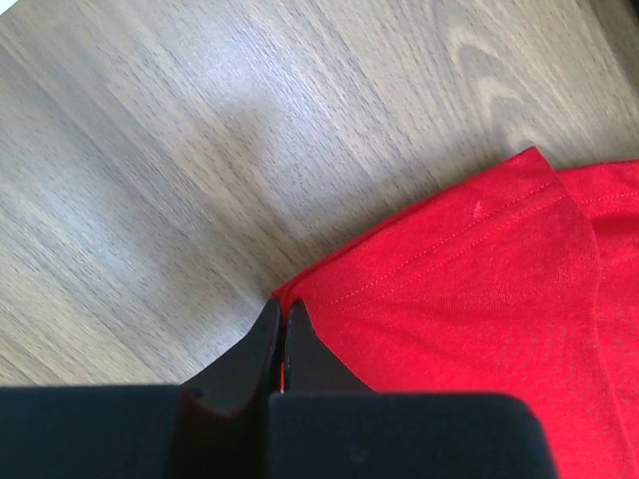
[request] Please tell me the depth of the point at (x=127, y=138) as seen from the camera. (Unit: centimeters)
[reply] around 15 cm
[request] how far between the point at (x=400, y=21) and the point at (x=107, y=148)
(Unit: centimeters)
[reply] around 11 cm
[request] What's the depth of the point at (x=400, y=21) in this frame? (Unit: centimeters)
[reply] around 16 cm
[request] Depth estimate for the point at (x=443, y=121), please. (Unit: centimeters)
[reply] around 17 cm
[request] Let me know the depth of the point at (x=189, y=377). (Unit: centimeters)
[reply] around 18 cm
